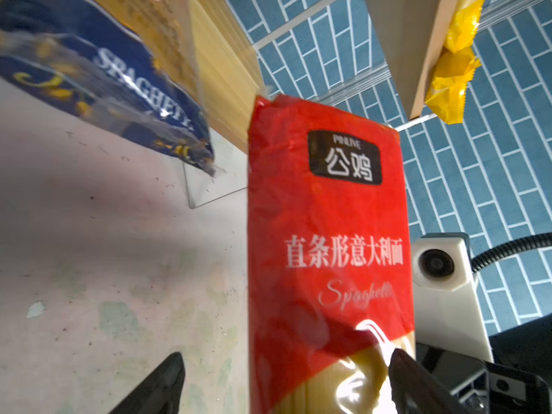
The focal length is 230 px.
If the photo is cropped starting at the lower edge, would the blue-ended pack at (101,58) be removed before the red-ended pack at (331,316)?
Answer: no
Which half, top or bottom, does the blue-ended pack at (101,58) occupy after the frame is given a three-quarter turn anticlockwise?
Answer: top
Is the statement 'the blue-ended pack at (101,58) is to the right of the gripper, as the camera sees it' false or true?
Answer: false
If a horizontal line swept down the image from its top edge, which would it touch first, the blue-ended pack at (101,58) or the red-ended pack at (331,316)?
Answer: the blue-ended pack
